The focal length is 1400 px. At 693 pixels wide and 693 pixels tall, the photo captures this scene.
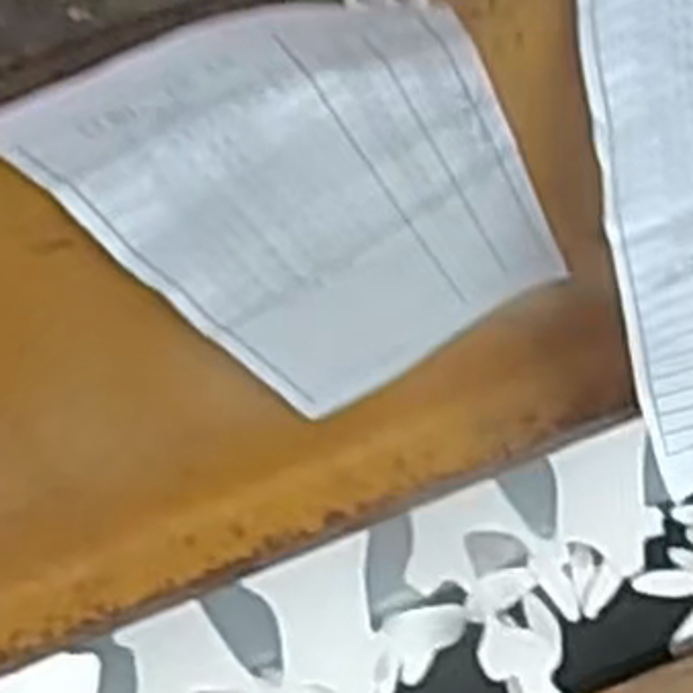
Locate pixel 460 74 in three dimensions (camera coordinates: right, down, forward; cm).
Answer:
(2.6, -6.3, 31.8)

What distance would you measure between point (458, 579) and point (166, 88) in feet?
1.01

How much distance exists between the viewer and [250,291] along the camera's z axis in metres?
0.36

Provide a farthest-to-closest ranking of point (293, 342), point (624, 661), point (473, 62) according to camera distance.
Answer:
point (624, 661) > point (293, 342) > point (473, 62)

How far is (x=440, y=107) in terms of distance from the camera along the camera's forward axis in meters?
0.33

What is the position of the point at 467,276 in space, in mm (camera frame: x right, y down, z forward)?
(36, -21, 420)

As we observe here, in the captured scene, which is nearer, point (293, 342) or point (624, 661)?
point (293, 342)

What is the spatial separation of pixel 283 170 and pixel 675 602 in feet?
1.01

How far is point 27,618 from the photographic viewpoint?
1.700ft

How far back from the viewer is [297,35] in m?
0.28

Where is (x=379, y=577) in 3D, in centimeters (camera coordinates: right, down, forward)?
(1.3, 8.8, 55.1)

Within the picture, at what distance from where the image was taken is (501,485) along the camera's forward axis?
550 mm

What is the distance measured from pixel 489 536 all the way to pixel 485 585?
0.083ft

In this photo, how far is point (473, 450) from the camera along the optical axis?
20.35 inches

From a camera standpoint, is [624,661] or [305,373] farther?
[624,661]

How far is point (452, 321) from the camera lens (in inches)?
17.30

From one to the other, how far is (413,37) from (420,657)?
0.33 meters

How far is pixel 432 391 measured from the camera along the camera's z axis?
50.5 centimetres

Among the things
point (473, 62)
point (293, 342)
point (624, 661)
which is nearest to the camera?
point (473, 62)

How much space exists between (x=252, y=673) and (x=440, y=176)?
0.26 meters

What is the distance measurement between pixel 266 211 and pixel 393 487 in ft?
0.68

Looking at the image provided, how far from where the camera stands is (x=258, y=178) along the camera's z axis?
0.32m
